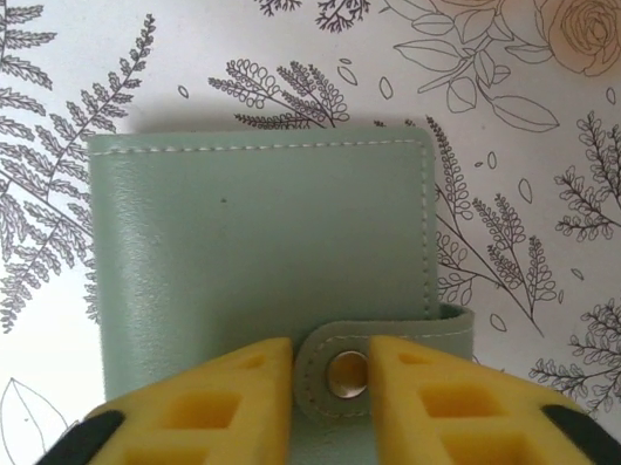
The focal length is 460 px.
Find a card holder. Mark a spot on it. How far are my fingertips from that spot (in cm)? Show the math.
Where the fingertips would meet: at (331, 357), depth ≈ 9.3 cm
Card holder: at (265, 232), depth ≈ 9.2 cm
Forward = object depth − fingertip depth = 9.2 − 9.3 = -0.1 cm
Right of the fingertips ≈ -1.3 cm
Down from the fingertips ≈ -2.6 cm
Straight-line distance = √(forward² + right² + down²) = √((-0.1)² + (-1.3)² + (-2.6)²) = 2.9 cm
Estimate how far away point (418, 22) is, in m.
0.116
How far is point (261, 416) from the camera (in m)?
0.062
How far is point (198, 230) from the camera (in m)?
0.090
